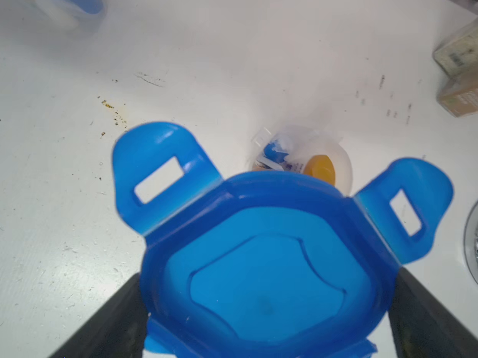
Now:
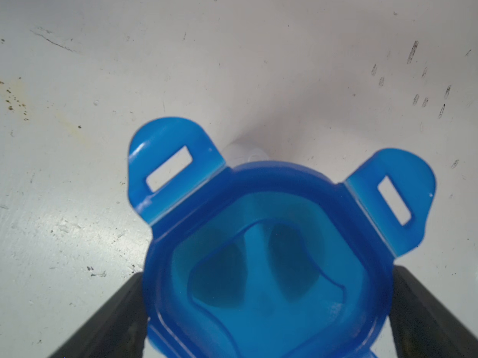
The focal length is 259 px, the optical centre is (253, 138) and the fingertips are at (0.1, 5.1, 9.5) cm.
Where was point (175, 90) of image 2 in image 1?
[225, 111]
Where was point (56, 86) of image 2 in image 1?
[147, 109]
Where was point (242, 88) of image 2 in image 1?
[269, 110]
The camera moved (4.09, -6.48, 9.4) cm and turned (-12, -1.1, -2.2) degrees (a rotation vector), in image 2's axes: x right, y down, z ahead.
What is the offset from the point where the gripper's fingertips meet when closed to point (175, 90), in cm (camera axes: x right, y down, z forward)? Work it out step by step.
Match in image 1: (225, 111)
Lens distortion: small
Corrected for the turn = (225, 111) rotated by (12, 1.1, 2.2) degrees = (231, 53)
Disparity in x = 231 − 175 = 56 px
Pixels from centre = 231 − 253 = -22 px
Depth = (focal length × move right − pixels from centre × move ahead) / disparity = (259 × 4.09 − (-22) × 9.4) / 56 = (1059.31 − (-206.8)) / 56 = 1266.11 / 56 = 22.6 cm
Right of the camera ≈ -6.9 cm
Down from the camera ≈ -4.0 cm
Offset = (right, down, depth) − fingertips = (-6.9, -4.0, 22.6) − (0.1, 5.1, 9.5) = (-7.0, -9.1, 13.1) cm
Between the fingers? no
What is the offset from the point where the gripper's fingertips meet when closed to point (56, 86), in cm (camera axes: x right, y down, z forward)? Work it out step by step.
Match in image 1: (147, 109)
Lens distortion: small
Corrected for the turn = (147, 109) rotated by (12, 1.1, 2.2) degrees = (150, 48)
Disparity in x = 150 − 56 = 94 px
Pixels from centre = 150 − 253 = -103 px
Depth = (focal length × move right − pixels from centre × move ahead) / disparity = (259 × 4.09 − (-103) × 9.4) / 94 = (1059.31 − (-968.2)) / 94 = 2027.51 / 94 = 21.6 cm
Right of the camera ≈ -16.6 cm
Down from the camera ≈ -4.1 cm
Offset = (right, down, depth) − fingertips = (-16.6, -4.1, 21.6) − (0.1, 5.1, 9.5) = (-16.7, -9.2, 12.1) cm
Between the fingers? no
